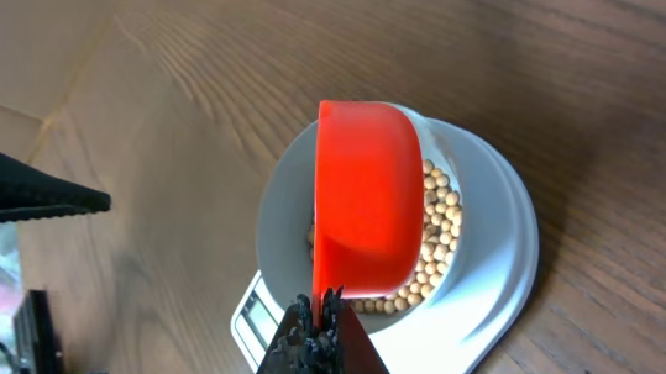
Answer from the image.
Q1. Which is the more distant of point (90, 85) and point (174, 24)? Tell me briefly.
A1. Of point (90, 85) and point (174, 24), the one sitting further away is point (90, 85).

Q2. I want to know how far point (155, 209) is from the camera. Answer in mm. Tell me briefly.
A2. From the lens, point (155, 209) is about 459 millimeters away.

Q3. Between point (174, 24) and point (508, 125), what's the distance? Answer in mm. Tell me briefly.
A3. Point (508, 125) lies at a distance from point (174, 24) of about 505 millimeters.

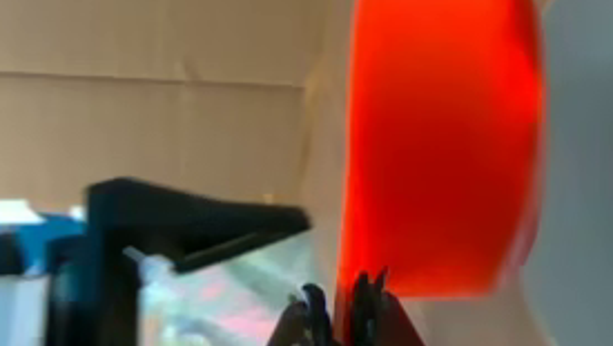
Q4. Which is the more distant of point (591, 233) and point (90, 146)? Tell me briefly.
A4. Of point (591, 233) and point (90, 146), the one sitting further away is point (90, 146).

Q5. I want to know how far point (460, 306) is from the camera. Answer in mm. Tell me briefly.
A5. From the lens, point (460, 306) is about 501 millimeters away.

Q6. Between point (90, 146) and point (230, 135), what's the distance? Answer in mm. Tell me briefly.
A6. Point (230, 135) lies at a distance from point (90, 146) of about 197 millimeters.

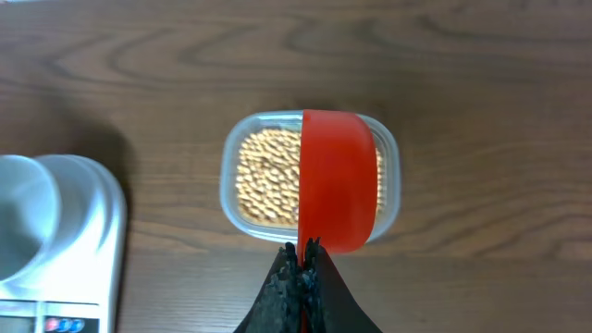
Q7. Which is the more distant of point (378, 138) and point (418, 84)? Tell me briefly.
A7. Of point (378, 138) and point (418, 84), the one sitting further away is point (418, 84).

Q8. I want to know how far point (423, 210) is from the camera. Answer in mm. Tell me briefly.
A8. From the lens, point (423, 210) is about 325 millimeters away.

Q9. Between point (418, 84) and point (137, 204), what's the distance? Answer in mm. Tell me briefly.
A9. Point (137, 204) lies at a distance from point (418, 84) of about 364 millimeters.

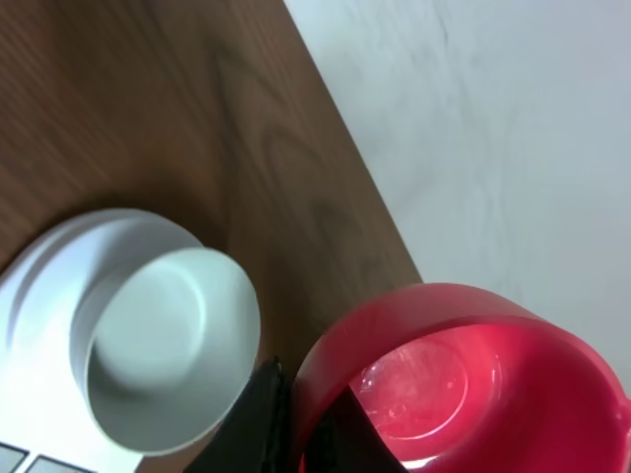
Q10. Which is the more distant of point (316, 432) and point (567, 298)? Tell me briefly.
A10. Of point (316, 432) and point (567, 298), the one sitting further away is point (567, 298).

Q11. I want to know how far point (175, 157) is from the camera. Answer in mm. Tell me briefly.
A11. From the lens, point (175, 157) is about 324 millimeters away.

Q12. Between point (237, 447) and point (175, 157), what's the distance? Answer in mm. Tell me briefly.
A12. Point (175, 157) lies at a distance from point (237, 447) of about 294 millimeters.

